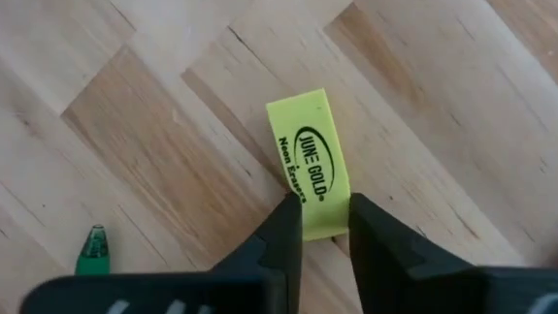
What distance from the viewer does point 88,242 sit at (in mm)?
117

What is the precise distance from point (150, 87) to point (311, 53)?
0.06m

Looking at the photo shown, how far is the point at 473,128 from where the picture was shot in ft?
0.31

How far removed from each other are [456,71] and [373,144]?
0.112ft

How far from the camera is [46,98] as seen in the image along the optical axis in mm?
116

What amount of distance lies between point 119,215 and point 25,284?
5.2cm

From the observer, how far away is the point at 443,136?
3.83 inches

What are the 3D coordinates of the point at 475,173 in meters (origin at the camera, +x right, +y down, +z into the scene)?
(0.064, 0.005, 0.097)

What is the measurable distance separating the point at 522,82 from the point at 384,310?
8.0 cm

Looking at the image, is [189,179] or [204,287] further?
[189,179]

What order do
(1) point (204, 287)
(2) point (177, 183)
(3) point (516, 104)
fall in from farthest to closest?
(2) point (177, 183), (3) point (516, 104), (1) point (204, 287)

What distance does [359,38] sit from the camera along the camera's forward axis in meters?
0.10

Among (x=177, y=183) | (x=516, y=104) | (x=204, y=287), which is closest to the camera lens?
(x=204, y=287)

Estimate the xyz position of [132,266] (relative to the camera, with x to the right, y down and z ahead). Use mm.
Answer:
(-55, 41, 122)

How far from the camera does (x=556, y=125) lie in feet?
0.30

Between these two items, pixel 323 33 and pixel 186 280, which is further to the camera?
pixel 323 33

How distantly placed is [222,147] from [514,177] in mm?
96

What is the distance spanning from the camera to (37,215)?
12.4 centimetres

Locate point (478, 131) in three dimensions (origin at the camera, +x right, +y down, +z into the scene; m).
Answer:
(0.063, -0.008, 0.095)

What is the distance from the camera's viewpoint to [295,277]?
7.5 cm

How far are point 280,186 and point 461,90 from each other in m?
0.07

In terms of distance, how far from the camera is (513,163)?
0.10m

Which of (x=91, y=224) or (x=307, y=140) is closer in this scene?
(x=307, y=140)
